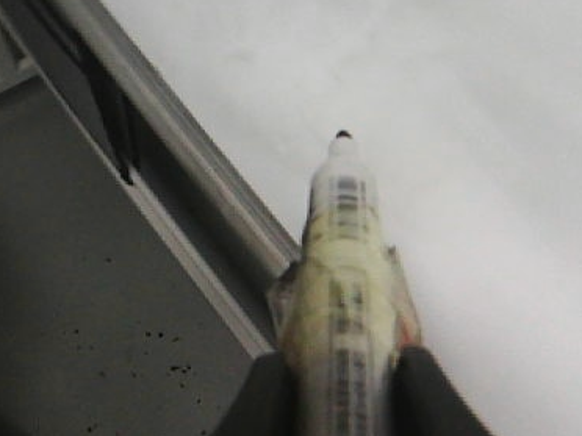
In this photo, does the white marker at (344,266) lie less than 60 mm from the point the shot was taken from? No
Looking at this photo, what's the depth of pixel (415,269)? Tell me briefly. Roughly 283 mm.
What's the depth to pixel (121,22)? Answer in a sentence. That's 364 mm.
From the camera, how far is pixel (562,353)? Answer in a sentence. It's 250 mm away.
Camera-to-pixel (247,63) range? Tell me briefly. About 315 mm from the camera.
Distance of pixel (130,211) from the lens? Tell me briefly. Maybe 1230 mm.
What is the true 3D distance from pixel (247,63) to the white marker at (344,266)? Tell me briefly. ~205 mm
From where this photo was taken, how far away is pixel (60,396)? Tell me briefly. 1104 mm, roughly.
